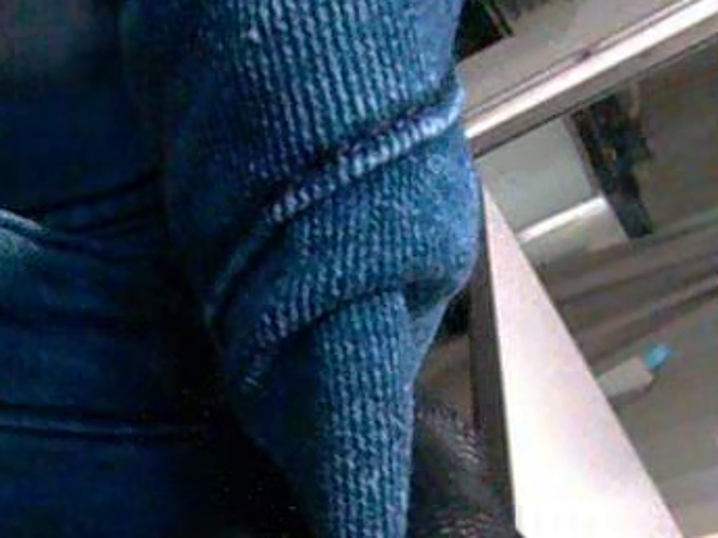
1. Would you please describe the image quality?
Grainy and rather soft
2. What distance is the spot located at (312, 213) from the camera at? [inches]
It's 2.7 inches away.
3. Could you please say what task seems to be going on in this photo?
No clear task can be made out, as the view is mostly filled by blue fabric.
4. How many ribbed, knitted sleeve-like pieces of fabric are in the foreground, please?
There is one ribbed, sleeve-like piece in the foreground.
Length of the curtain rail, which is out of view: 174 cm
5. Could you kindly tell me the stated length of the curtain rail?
The curtain rail is stated to be 174 cm long.
